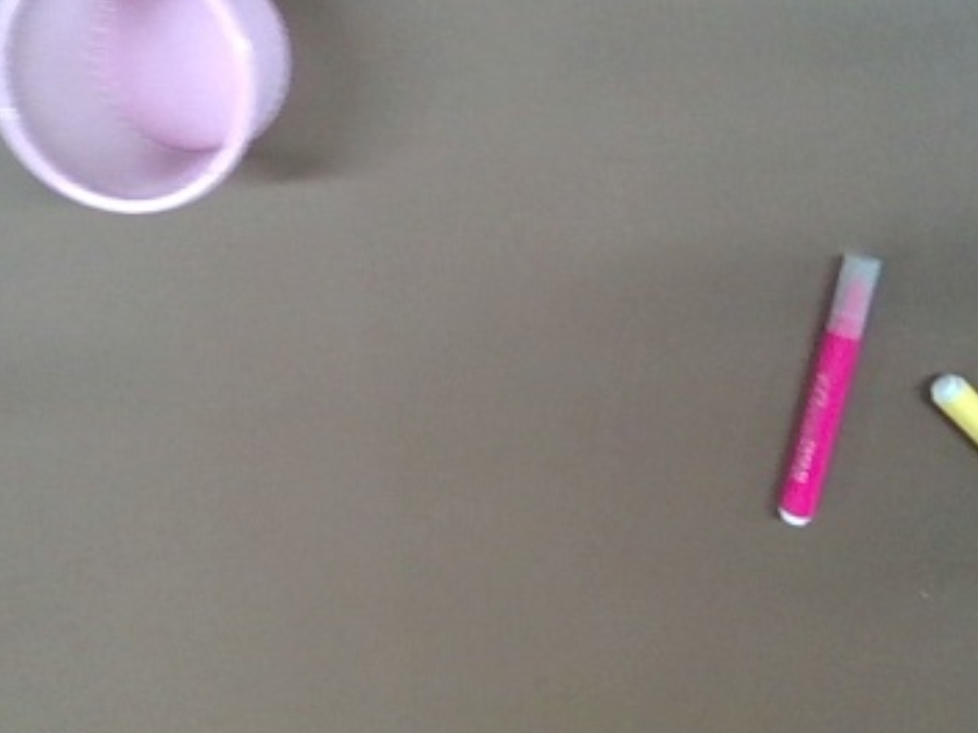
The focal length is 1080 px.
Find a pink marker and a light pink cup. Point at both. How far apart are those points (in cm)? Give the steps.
Pink marker: at (837, 359), depth: about 48.8 cm
Light pink cup: at (131, 54), depth: about 44.5 cm
Difference across the image: about 33.2 cm
Depth difference = 48.8 - 44.5 = 4.3 cm
Distance = sqrt(difference across the image^2 + depth difference^2) = sqrt(33.2^2 + 4.3^2) = 33.5 cm
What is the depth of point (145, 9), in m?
0.44
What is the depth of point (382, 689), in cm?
57.3
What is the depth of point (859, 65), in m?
0.45
